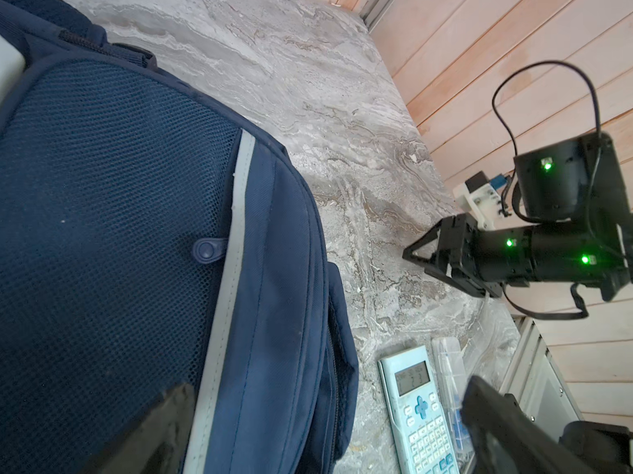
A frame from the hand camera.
how far ahead of the gripper tips is the pale blue calculator along its axis

120 mm.

which way to nudge the arm for the pale blue calculator, left or right

Right.

Operator question: how far should I jog the arm left/right and up/down to center on the navy-blue fabric backpack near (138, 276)?

Left: 90 mm / up: 11 mm.

Question for the scene: gripper goes 29 mm ahead in its facing direction — is the navy-blue fabric backpack still beyond it? Answer yes or no.

Yes.

in gripper-cam coordinates, is the pale blue calculator an up move or a down move?

Down.

